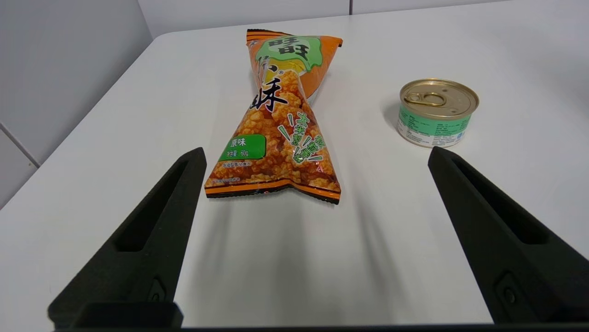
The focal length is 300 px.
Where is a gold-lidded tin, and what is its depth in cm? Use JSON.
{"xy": [436, 112], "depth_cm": 25.2}
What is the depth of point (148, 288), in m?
0.071
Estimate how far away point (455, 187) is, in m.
0.103
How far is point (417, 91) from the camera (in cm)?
27.5
